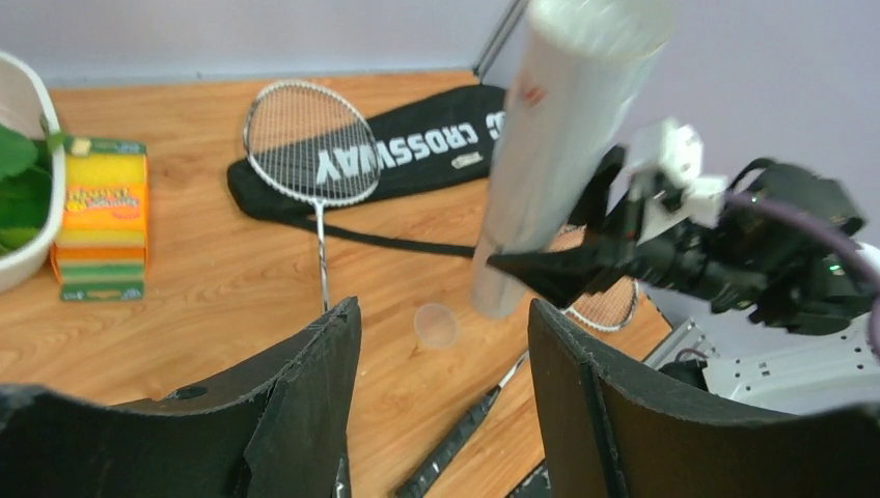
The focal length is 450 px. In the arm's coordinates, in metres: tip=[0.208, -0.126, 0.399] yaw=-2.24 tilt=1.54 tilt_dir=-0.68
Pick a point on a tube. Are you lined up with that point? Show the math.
Tube: at (597, 38)
Where the gripper would land if lowered vertically: (276, 492)
Offset right in the image: about 0.045 m
Offset up in the image: about 0.113 m
Image right, in the arm's axes = (cos(yaw), sin(yaw)) = (cos(-2.24), sin(-2.24)) = (-0.620, -0.784)
Image up, in the arm's axes = (-sin(yaw), cos(yaw)) = (0.784, -0.620)
Move = offset right * image right + offset up * image up = 0.045 * (-0.620, -0.784) + 0.113 * (0.784, -0.620) = (0.061, -0.105) m
Goal = tip + move = (0.208, -0.126) + (0.061, -0.105) = (0.269, -0.231) m
Distance to move = sqrt(0.061^2 + (-0.105)^2) = 0.121 m
Lined up (within 0.02 m)? 0.121 >= 0.02, so no
